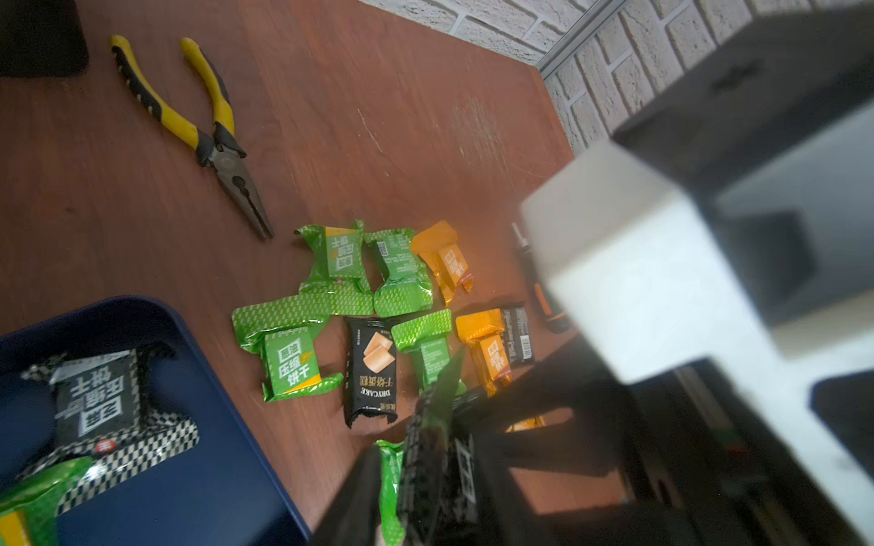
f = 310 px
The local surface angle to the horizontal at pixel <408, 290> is 7°.
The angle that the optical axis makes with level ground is 50°.
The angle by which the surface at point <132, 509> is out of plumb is 88°.
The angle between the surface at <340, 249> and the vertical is 84°.
